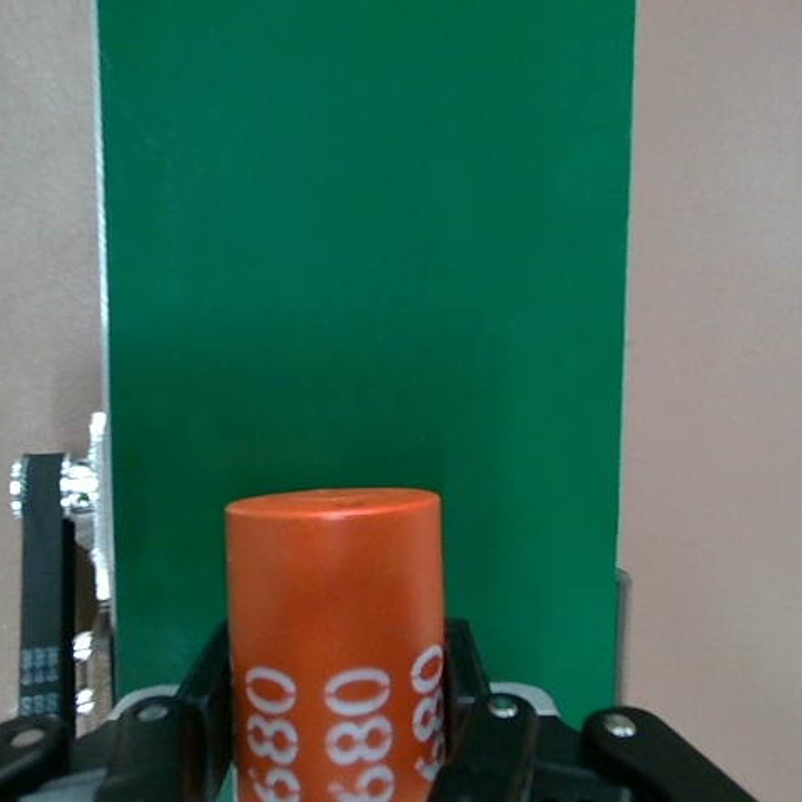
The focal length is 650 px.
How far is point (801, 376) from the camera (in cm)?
31.9
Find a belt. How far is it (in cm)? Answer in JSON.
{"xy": [363, 253], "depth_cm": 17.3}
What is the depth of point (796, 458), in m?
0.321
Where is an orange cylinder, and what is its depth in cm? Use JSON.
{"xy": [336, 617], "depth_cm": 11.6}
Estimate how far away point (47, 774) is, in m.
0.103
